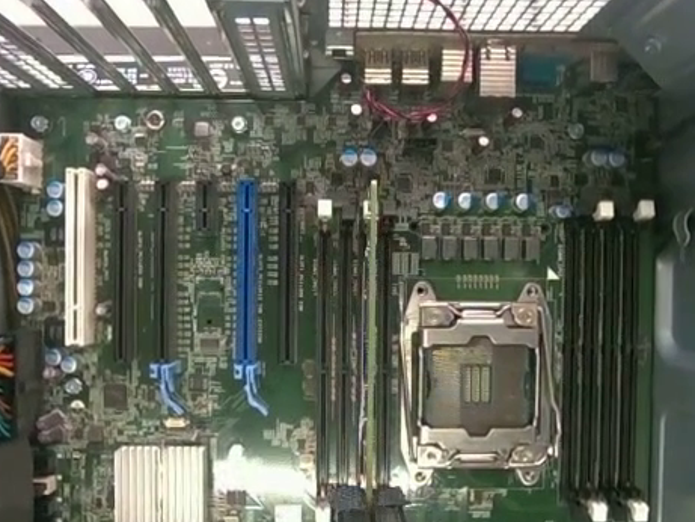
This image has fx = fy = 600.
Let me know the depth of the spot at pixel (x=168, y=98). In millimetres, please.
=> Maybe 301 millimetres.
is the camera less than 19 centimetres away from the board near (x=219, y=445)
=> Nope.
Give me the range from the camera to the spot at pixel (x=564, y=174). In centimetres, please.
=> 30.6 centimetres or so.
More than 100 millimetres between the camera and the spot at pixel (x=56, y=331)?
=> Yep.
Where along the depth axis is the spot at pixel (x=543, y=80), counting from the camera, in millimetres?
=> Depth: 303 millimetres.
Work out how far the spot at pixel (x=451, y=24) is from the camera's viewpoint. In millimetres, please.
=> It's about 262 millimetres away.
